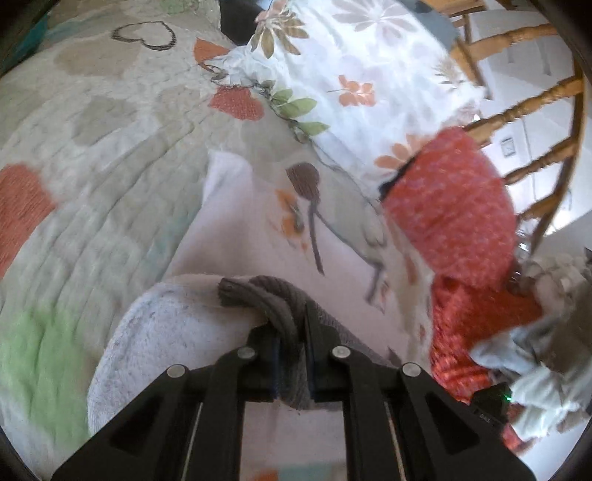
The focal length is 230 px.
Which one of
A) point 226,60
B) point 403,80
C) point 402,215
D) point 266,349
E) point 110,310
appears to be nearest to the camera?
point 266,349

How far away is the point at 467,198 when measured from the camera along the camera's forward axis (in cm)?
48.4

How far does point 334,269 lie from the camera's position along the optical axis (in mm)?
314

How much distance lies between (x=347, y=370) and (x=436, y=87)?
0.479 m

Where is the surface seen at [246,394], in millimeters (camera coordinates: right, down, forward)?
(-16, 51, 66)

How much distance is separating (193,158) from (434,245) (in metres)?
0.723

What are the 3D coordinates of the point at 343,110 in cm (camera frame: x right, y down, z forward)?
(8.5, -23.1, 32.5)

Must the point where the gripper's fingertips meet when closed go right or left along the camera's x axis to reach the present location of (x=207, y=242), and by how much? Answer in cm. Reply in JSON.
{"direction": "left", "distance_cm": 7.2}

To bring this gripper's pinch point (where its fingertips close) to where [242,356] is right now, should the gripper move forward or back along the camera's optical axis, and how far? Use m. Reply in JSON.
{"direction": "back", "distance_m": 0.054}

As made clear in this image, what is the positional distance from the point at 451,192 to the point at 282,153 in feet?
1.564

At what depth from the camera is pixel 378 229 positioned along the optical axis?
462 mm

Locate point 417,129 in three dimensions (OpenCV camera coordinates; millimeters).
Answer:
(238, -228, 347)

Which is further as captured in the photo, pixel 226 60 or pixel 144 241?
pixel 226 60

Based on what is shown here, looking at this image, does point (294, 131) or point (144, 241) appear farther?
point (294, 131)

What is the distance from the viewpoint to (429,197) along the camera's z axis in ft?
1.739

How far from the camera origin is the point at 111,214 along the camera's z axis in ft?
0.433

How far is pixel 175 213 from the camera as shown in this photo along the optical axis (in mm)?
178

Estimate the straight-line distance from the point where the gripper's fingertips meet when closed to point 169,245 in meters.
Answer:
0.113

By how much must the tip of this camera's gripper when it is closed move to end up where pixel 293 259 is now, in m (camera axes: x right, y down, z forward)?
(0.001, -0.022, 0.132)

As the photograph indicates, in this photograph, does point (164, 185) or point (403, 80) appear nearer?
point (164, 185)

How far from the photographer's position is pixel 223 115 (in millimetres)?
249

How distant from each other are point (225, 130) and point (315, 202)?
0.544 ft

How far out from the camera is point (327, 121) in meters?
0.338

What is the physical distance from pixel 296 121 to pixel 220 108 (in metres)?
0.139

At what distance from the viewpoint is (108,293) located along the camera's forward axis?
117mm

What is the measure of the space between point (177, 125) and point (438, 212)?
2.133 feet

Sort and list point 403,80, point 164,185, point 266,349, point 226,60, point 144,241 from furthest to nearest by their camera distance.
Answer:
point 403,80
point 226,60
point 164,185
point 144,241
point 266,349
